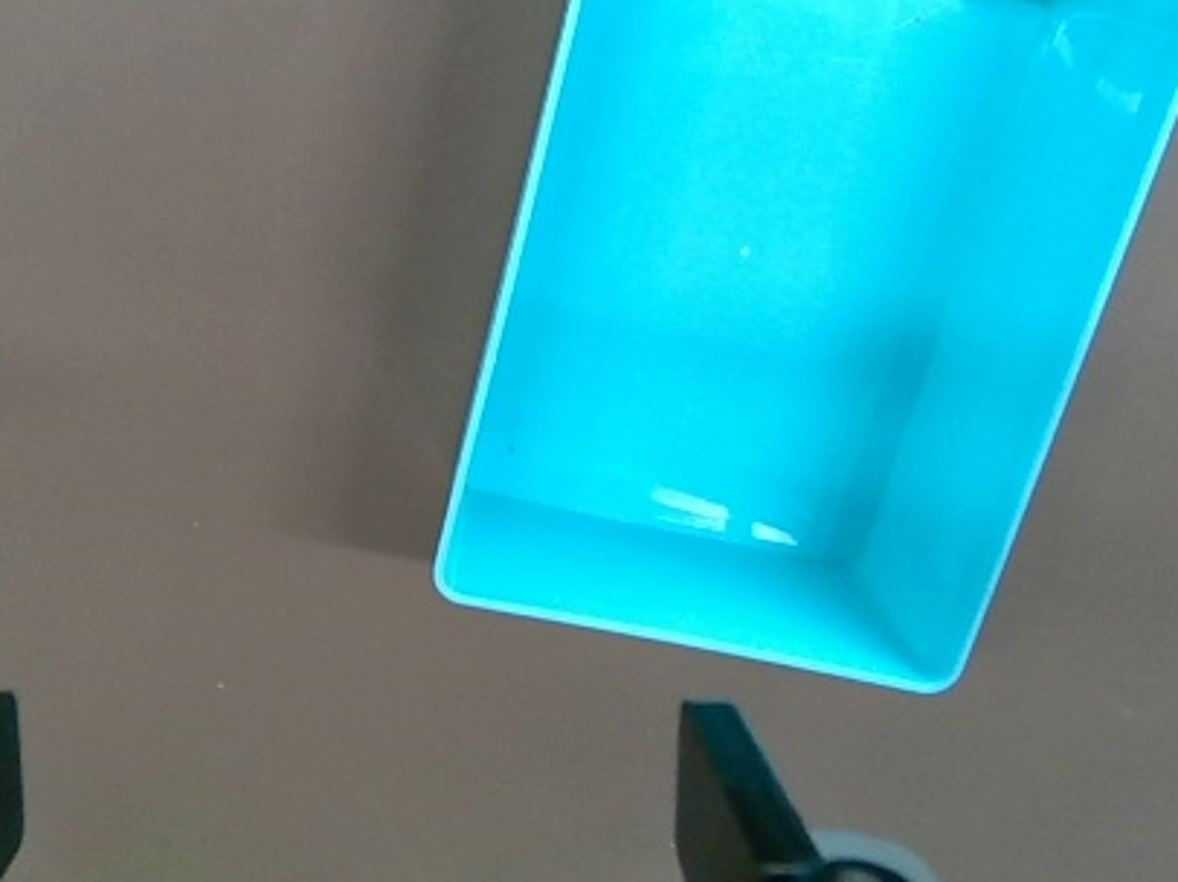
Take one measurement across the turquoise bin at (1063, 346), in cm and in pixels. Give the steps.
True size ≈ 25.0 cm
Edges: (520, 207), (1087, 344)
Apparent size = sqrt((1087 - 520)^2 + (344 - 207)^2) = 583 px
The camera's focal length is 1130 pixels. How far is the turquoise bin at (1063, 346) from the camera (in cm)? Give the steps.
Depth = focal length * true size / apparent size = 1130 * 25.0 / 583 = 48.5 cm
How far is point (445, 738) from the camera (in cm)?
62.3
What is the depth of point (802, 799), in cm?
63.2
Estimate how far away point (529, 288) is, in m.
0.56
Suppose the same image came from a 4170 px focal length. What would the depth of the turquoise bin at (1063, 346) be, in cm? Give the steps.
Depth = focal length * true size / apparent size = 4170 * 25.0 / 583 = 178.8 cm
